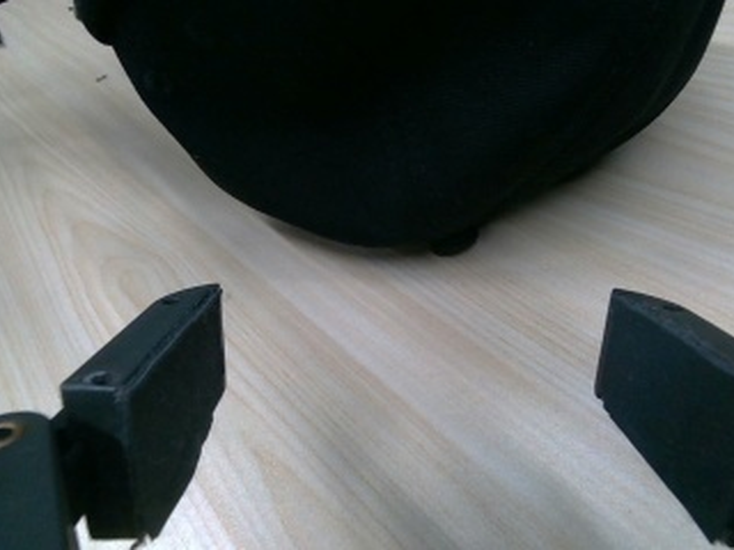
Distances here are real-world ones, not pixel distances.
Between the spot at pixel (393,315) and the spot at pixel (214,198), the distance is 0.108 m.
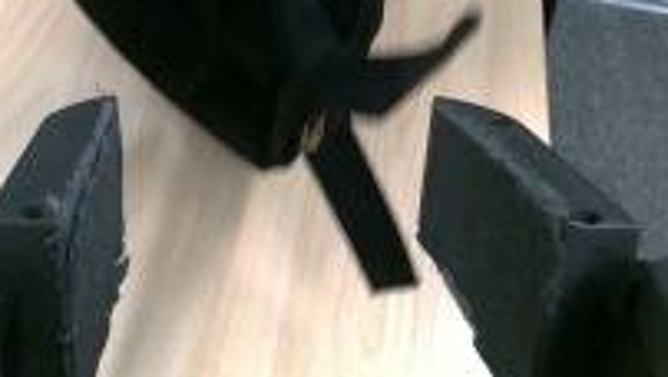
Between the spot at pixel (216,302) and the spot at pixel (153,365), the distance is 0.034 m.
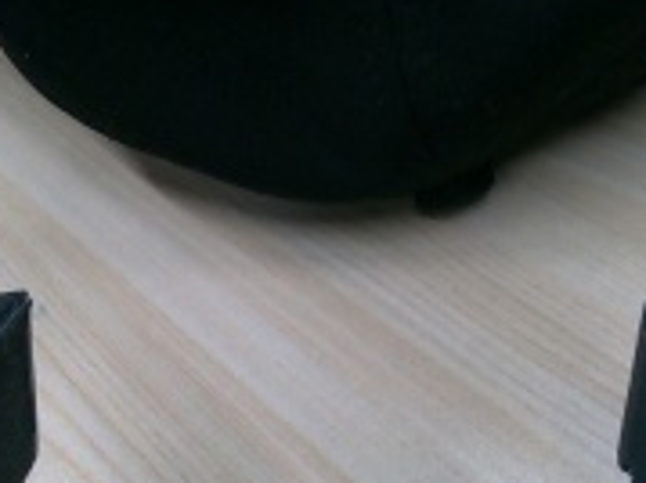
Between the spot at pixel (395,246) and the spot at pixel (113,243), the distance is 0.065 m.
